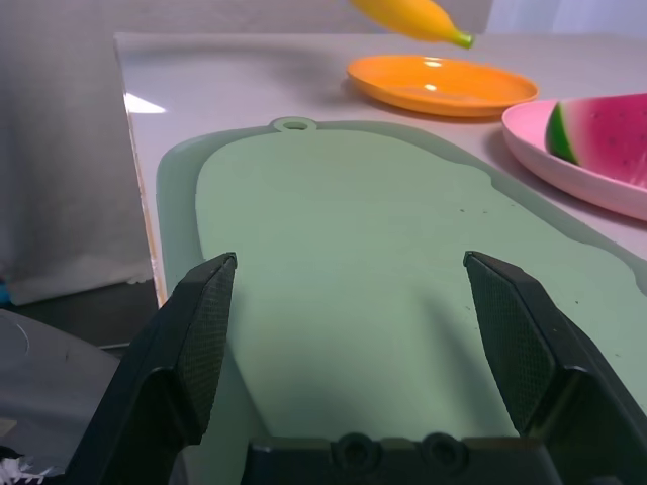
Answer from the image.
Operator: Who's farther from the camera here, pixel column 448, row 399 or pixel column 329, row 186? Answer in a sentence.
Robot: Pixel column 329, row 186 is more distant.
Operator: Compute the norm of the vector from pixel column 448, row 399 to pixel column 555, row 230. [m] Tell me briefly.
Robot: 0.133 m
Operator: Depth to pixel column 325, row 201, please. [m] Tell me briefly.
Robot: 0.224 m or so.
